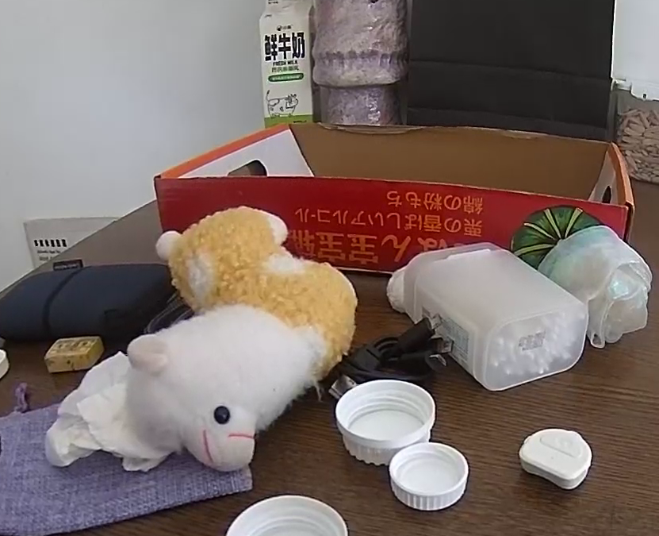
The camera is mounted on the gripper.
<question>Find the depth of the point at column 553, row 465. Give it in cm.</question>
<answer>20.7</answer>
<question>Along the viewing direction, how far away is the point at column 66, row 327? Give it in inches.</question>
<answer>13.6</answer>
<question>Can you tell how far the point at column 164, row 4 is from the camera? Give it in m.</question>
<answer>0.983</answer>
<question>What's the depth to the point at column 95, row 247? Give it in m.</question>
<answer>0.546</answer>
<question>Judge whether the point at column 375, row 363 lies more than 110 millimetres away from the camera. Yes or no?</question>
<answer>Yes</answer>
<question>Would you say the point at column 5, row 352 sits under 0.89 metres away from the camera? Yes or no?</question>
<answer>Yes</answer>
